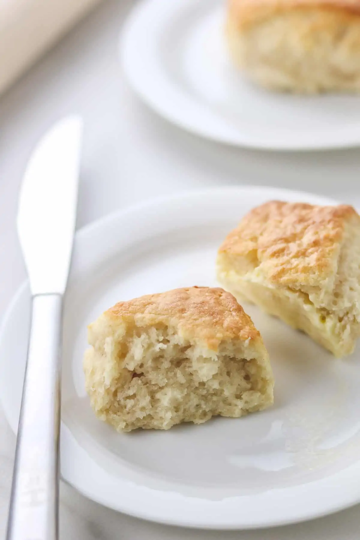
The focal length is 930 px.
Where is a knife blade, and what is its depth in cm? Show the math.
Position in the image: (49, 206)
Endpoints: (38, 294), (61, 120)
Size in the image = √((61 − 38)² + (294 − 120)²) = 176 px
Physical size ≈ 6.7 cm
Distance from the camera = focal length × physical size ÷ size in the image = 930 × 6.7 ÷ 176 = 35.4 cm
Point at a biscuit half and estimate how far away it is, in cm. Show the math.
Position in the image: (176, 360)
Endpoints: (83, 367), (266, 353)
Size in the image = √((266 − 83)² + (367 − 353)²) = 184 px
Physical size ≈ 5.7 cm
Distance from the camera = focal length × physical size ÷ size in the image = 930 × 5.7 ÷ 184 = 28.8 cm
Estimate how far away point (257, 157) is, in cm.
39.9
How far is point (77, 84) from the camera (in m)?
0.47
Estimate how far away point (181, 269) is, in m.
0.34
